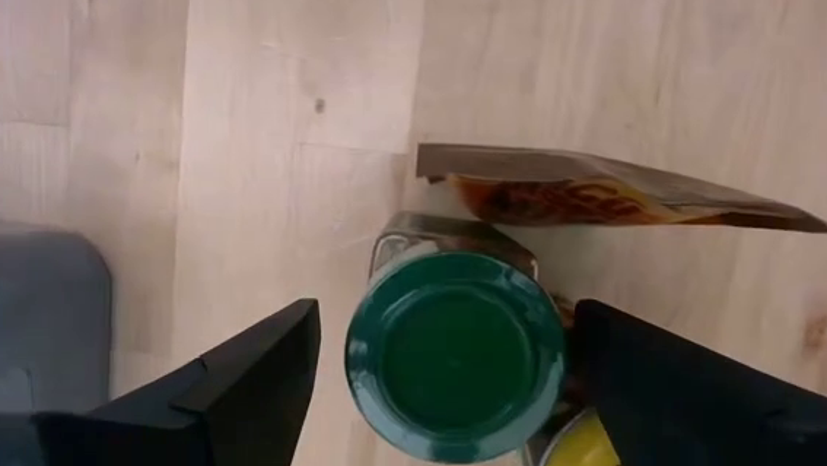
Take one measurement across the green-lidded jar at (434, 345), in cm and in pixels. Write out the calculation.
Actual size ≈ 4.1 cm
Endpoints: (349, 329), (563, 371)
Apparent size = √((563 - 349)² + (371 - 329)²) = 218 px
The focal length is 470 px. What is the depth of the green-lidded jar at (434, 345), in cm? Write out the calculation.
Distance from the camera = focal length · actual size / apparent size = 470 · 4.1 / 218 = 8.8 cm
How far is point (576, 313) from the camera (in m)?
0.106
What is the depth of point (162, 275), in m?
0.200
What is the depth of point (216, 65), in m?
0.189
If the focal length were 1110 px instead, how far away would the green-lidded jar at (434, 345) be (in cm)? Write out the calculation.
Distance from the camera = focal length · actual size / apparent size = 1110 · 4.1 / 218 = 20.9 cm
